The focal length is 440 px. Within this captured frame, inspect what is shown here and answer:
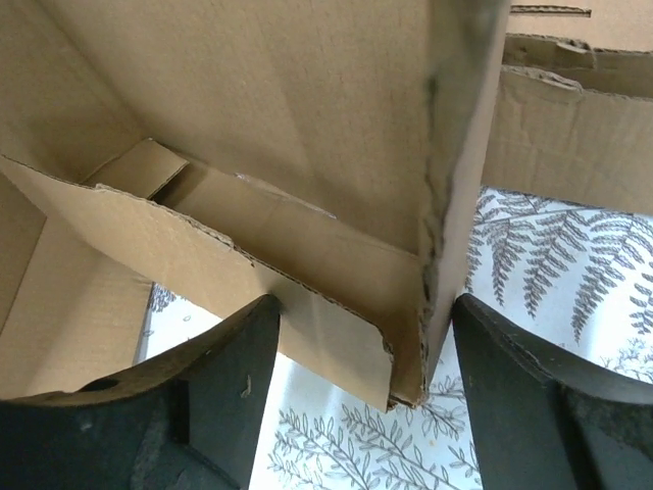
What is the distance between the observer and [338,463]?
0.174 metres

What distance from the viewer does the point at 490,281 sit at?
17.3 cm

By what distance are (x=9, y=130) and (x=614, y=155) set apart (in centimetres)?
23.3

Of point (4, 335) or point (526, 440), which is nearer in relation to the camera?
point (526, 440)

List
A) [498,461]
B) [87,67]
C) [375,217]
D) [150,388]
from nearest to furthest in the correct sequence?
[150,388], [498,461], [375,217], [87,67]

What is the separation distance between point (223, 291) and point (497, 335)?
0.331ft

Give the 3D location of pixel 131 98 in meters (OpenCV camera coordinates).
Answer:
(-0.089, -0.067, 0.210)

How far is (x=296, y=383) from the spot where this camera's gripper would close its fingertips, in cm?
6.2

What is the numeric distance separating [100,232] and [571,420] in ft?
0.608

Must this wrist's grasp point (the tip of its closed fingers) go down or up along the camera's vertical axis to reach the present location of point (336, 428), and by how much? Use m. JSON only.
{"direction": "down", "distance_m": 0.054}

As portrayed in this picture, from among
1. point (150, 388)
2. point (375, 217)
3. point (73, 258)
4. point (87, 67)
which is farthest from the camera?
point (73, 258)

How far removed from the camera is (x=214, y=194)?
0.217m

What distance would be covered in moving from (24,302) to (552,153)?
23.5 cm

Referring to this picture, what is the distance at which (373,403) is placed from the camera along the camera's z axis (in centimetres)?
15.8

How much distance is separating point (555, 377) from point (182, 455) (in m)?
0.066

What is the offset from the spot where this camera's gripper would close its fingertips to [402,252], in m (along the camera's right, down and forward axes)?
(0.018, -0.017, 0.032)

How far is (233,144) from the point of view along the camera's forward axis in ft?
0.634

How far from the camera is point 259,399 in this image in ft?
0.415

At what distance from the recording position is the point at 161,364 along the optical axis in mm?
90

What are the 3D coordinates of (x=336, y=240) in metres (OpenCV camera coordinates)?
(0.005, -0.002, 0.190)

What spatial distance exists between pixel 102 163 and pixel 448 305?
0.606 ft

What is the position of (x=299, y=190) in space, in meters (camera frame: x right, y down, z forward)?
(-0.011, -0.024, 0.195)

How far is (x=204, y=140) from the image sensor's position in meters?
0.205

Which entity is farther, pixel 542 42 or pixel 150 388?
pixel 542 42

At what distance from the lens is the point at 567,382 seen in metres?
0.070

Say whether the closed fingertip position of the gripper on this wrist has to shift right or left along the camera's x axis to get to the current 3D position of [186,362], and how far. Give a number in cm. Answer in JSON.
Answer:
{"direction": "left", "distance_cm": 4.1}
